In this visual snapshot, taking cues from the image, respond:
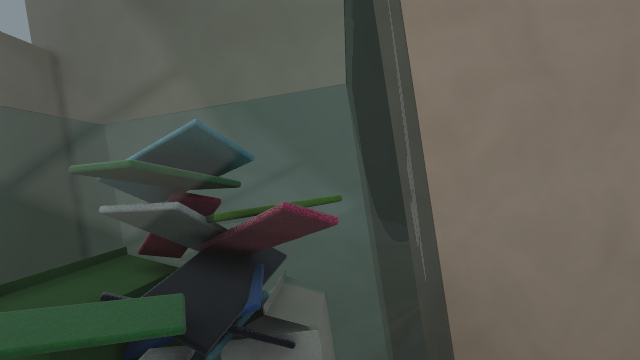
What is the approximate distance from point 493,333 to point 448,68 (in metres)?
1.278

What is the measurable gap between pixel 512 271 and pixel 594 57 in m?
1.063

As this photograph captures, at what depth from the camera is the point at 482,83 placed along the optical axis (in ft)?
6.482

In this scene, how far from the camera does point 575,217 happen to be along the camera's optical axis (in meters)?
1.962

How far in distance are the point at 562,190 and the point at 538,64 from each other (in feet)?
1.966

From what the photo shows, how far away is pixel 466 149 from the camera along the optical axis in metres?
1.988

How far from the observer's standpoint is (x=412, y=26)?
1991 millimetres

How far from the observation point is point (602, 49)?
193.6 centimetres

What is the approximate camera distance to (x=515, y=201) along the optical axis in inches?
77.88

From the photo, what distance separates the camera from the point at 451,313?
201.1 cm

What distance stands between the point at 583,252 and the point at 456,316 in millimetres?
661

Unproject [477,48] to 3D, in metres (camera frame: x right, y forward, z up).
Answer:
(0.741, 1.974, 0.619)

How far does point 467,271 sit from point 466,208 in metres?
0.301

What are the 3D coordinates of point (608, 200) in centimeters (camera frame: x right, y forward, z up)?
(134.1, 195.0, -9.5)

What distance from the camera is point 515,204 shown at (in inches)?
77.90

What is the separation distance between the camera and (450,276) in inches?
79.01

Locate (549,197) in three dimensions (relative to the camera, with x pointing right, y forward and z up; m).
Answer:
(1.076, 1.967, -0.082)

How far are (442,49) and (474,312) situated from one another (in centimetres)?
126.0
